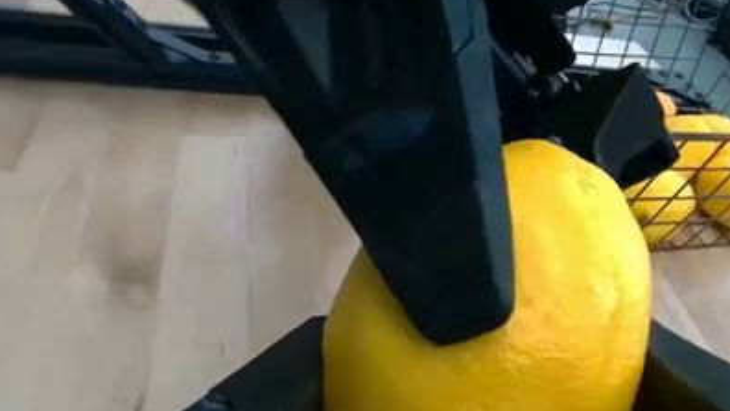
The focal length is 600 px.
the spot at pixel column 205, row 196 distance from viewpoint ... 0.40 metres
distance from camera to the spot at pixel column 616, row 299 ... 0.08 metres
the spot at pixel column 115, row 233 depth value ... 0.36 metres
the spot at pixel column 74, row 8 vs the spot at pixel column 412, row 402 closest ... the spot at pixel column 412, row 402
